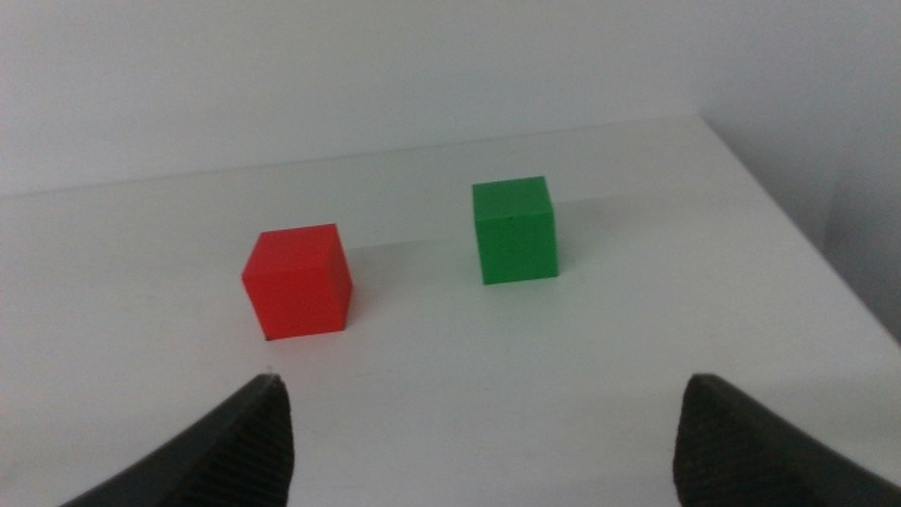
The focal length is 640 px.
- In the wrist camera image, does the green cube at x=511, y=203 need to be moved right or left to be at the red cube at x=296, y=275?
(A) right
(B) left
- B
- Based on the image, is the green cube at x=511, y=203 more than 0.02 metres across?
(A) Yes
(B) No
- A
